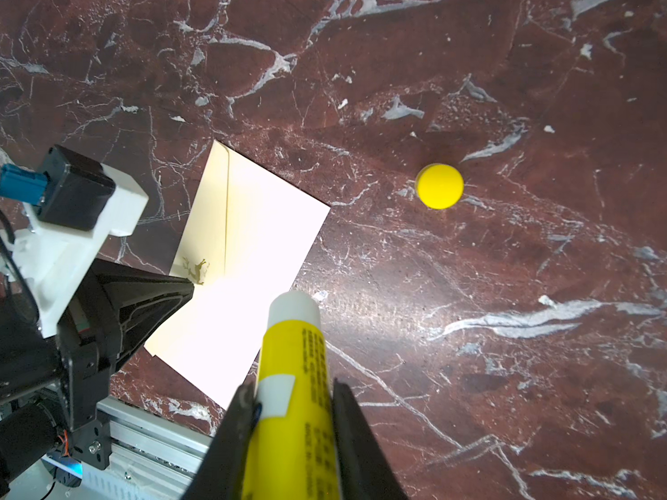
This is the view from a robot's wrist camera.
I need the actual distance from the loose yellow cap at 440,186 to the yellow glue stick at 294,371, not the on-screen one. 14.2cm
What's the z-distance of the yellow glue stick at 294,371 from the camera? 9.3cm
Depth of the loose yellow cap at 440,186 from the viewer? 18.2cm
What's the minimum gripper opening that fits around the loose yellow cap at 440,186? 2.8cm
